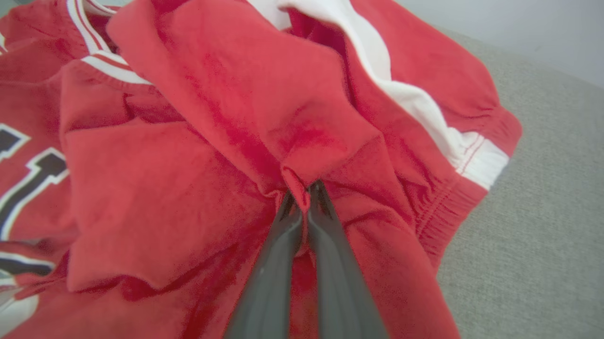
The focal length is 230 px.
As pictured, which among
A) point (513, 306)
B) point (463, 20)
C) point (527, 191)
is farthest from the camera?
point (463, 20)

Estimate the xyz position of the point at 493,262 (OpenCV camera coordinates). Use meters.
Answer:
(0.118, 0.050, 0.136)

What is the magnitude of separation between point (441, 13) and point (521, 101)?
0.779 ft

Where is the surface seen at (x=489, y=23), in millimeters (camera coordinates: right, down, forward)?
(283, -238, 324)

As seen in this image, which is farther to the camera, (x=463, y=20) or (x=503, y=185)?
(x=463, y=20)

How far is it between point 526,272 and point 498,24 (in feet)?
1.248

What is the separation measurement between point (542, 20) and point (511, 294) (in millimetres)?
403

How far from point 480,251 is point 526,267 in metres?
0.033

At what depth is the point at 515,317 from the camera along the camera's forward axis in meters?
0.126

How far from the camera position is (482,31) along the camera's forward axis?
0.337m

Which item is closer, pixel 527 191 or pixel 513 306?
pixel 513 306

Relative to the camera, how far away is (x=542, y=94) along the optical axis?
19.5cm

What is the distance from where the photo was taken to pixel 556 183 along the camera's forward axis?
15.8 cm

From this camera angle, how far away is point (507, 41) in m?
0.335

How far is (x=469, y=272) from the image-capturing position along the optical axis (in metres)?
0.133

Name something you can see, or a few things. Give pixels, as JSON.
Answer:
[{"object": "garment", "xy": [188, 155]}]

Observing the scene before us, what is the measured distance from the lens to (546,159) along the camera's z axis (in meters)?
0.165

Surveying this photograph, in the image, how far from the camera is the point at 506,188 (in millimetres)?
153
